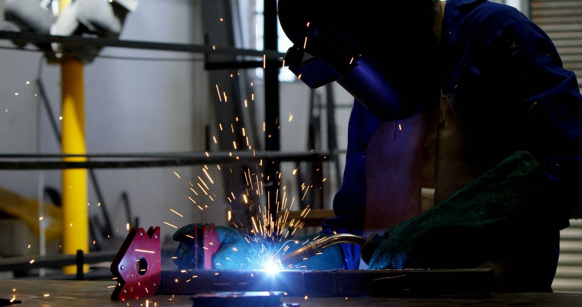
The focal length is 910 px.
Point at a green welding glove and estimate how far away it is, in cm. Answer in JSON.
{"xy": [477, 221], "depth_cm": 156.7}
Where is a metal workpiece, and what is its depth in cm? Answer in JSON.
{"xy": [330, 283], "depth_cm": 147.0}
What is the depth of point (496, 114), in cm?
173.5
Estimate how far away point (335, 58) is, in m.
1.633
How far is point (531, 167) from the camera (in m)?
1.563
